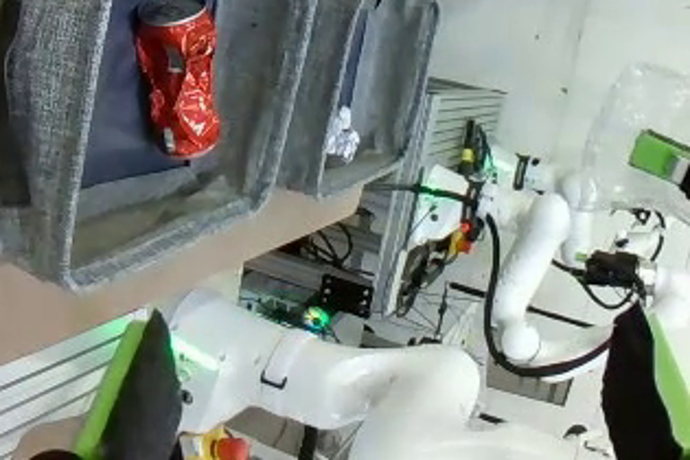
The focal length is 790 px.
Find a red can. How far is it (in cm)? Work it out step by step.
Location: (176, 36)
Opposite edges: (144, 76), (212, 72)
Apparent span = sqrt((212 - 144)^2 + (76 - 72)^2) = 68 px
Actual span ≈ 5.2 cm
Distance from the camera = focal length * actual span / apparent span = 790 * 5.2 / 68 = 60.4 cm
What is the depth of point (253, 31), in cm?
68.7
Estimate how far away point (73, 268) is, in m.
0.475
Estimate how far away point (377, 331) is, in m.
2.237
